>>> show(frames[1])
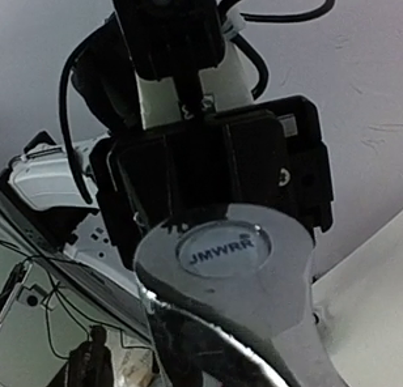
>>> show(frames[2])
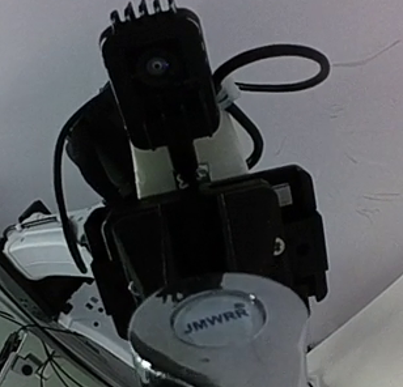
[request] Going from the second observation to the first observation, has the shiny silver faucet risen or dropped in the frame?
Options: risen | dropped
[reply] risen
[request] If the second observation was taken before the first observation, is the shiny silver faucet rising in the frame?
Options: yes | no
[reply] yes
